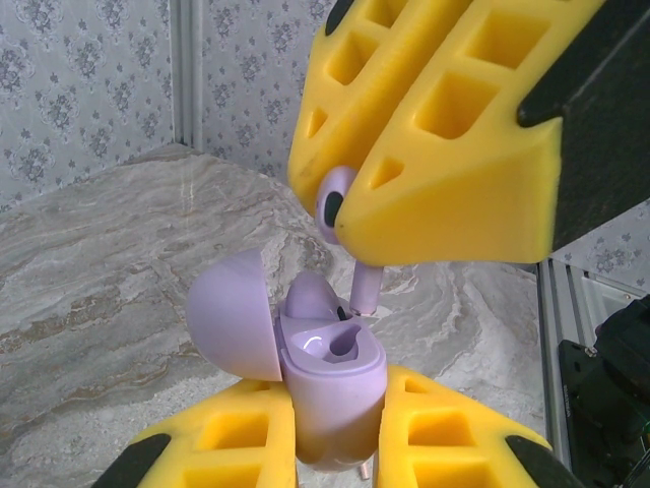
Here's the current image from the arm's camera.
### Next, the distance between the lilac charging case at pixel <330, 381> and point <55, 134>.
676 mm

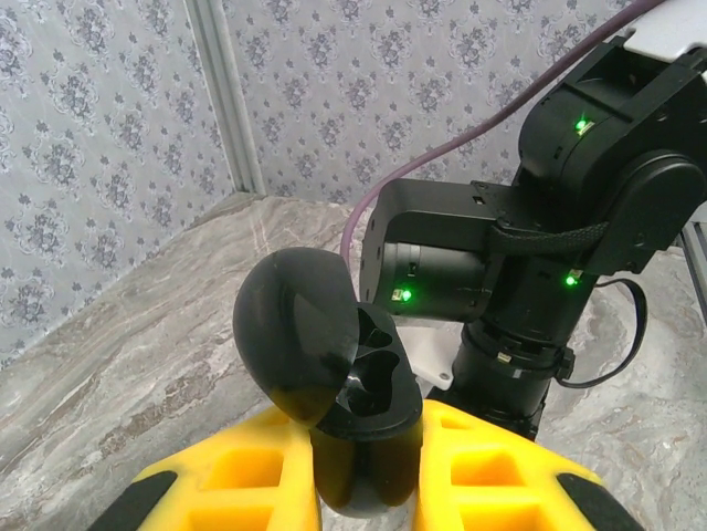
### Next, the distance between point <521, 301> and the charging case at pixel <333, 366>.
182 mm

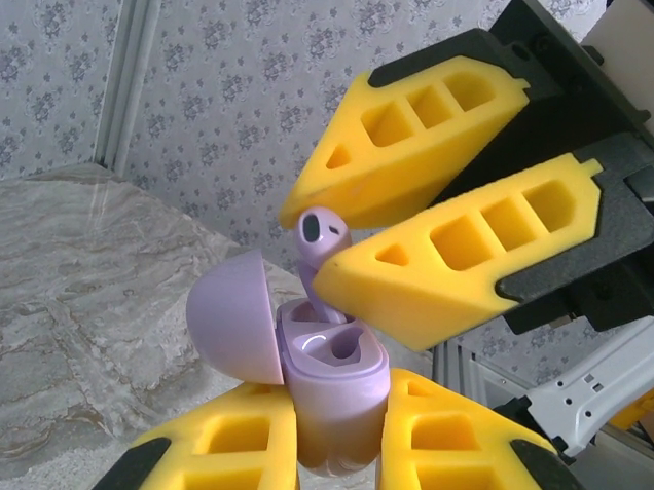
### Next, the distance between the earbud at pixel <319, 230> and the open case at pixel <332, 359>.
27 mm

